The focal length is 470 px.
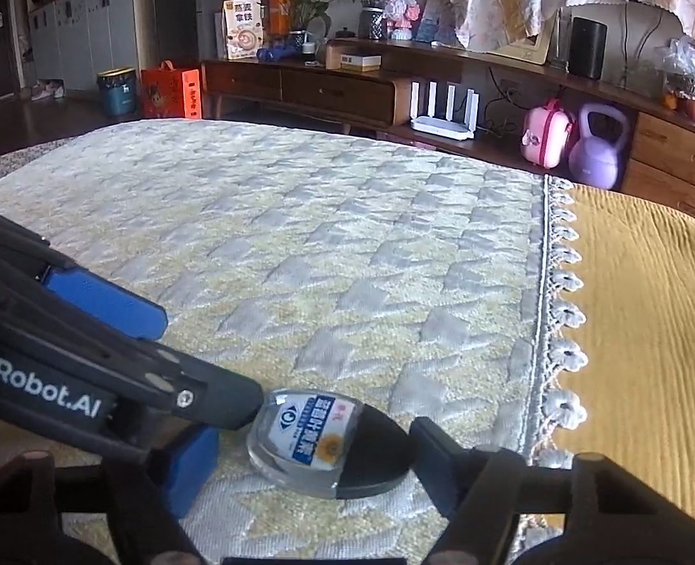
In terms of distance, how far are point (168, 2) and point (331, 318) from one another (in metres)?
2.657

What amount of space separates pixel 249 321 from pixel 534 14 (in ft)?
5.259

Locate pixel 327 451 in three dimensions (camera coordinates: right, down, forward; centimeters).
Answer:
(-0.5, 4.8, 12.9)

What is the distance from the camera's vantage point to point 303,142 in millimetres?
447

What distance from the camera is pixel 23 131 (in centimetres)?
258.3

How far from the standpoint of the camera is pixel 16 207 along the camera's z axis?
1.108ft

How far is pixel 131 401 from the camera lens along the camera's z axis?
9.4 cm

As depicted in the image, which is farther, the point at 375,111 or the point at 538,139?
the point at 375,111

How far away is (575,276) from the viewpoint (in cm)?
26.5

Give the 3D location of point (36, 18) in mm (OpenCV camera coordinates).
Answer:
(-2986, -2709, 3375)

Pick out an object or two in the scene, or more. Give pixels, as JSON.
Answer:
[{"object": "small clear bottle", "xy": [320, 441]}]

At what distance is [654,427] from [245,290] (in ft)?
0.689

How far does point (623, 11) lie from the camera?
1.231 metres

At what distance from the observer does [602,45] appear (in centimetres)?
129.5

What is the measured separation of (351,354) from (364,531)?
8.5 centimetres

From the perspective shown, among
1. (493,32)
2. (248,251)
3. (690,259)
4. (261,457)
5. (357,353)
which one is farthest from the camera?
(493,32)

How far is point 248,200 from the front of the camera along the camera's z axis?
1.094 ft

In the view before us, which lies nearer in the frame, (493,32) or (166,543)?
(166,543)
